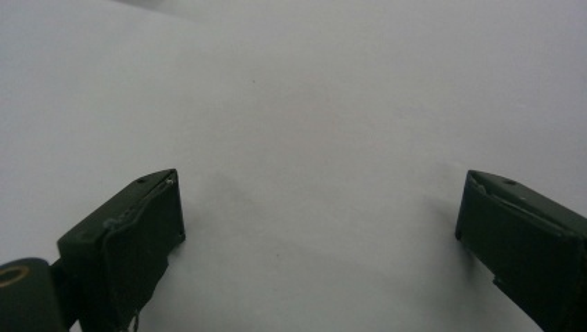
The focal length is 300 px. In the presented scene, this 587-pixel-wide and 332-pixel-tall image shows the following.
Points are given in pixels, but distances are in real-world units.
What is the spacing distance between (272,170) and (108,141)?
0.066m

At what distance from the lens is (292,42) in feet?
0.473

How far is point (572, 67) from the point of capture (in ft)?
0.465

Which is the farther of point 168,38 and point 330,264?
point 168,38

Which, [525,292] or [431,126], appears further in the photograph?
[431,126]

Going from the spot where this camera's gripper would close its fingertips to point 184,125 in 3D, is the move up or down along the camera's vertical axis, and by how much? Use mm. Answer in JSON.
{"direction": "up", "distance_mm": 23}

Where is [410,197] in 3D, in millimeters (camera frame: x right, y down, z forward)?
(44, 12, 112)

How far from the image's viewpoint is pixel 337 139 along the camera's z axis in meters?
0.122

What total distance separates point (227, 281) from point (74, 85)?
109mm

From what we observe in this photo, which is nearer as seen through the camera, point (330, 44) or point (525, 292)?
point (525, 292)

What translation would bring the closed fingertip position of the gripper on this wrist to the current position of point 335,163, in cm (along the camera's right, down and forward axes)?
(0.8, -0.7, 0.5)

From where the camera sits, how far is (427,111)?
5.07 inches

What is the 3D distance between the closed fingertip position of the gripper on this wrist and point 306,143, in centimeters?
1.8

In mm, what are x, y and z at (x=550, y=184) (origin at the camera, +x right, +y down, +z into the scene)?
(101, 7, 117)

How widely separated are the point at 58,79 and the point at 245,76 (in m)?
0.082

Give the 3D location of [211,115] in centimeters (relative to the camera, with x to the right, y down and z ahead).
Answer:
(-3.4, -2.1, 12.5)

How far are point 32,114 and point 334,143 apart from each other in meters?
0.125

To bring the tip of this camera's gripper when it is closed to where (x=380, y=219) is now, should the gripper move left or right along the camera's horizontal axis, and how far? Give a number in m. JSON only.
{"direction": "right", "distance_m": 0.022}

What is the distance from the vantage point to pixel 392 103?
0.130 m

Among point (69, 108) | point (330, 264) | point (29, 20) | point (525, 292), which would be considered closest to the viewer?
point (525, 292)

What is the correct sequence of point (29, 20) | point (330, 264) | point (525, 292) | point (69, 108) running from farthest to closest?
point (29, 20) > point (69, 108) > point (330, 264) > point (525, 292)

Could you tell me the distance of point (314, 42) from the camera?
0.144 metres

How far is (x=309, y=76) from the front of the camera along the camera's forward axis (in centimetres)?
13.5

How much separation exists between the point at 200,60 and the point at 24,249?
0.321 ft

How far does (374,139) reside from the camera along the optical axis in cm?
12.2

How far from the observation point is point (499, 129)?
0.414 ft

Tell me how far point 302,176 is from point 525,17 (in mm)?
149
